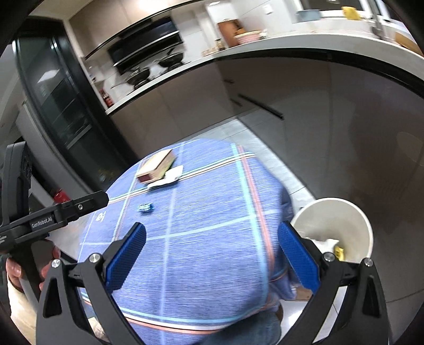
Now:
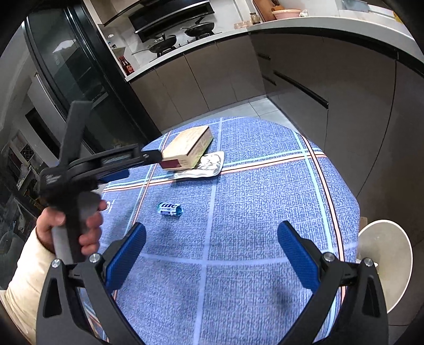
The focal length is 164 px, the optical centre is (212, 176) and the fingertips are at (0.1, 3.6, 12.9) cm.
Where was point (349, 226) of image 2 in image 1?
[268, 199]
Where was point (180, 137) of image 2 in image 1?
[151, 159]
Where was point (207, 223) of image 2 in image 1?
[170, 212]
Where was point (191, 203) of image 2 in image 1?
[160, 202]
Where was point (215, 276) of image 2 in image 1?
[175, 243]
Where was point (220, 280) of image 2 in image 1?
[178, 245]
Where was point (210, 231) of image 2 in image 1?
[172, 216]
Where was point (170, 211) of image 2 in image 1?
[145, 208]
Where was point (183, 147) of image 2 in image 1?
[153, 165]
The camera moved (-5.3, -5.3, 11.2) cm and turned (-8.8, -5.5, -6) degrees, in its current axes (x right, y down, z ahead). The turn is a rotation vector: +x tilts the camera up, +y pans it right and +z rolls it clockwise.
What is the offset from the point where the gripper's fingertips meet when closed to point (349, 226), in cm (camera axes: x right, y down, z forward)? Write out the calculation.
Same point in image 1: (268, 199)
Lens distortion: too large to triangulate
Estimated depth ≈ 14.4 cm
Right of the camera ≈ 17.0 cm
Down from the camera ≈ 6.2 cm
From the fingertips = (right, down, depth) − fingertips = (17.0, 6.2, 14.4) − (0.1, 3.6, 12.9) = (16.9, 2.6, 1.5) cm
Between the fingers? no
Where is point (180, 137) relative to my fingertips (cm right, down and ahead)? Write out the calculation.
Same point in image 1: (151, 159)
Lens distortion: too large to triangulate
Estimated depth ≈ 34.4 cm
Right of the camera ≈ -7.1 cm
Down from the camera ≈ -8.4 cm
From the fingertips = (right, down, depth) − fingertips = (-7.1, -8.4, 34.4) − (0.1, 3.6, 12.9) = (-7.2, -12.0, 21.5) cm
Between the fingers? no
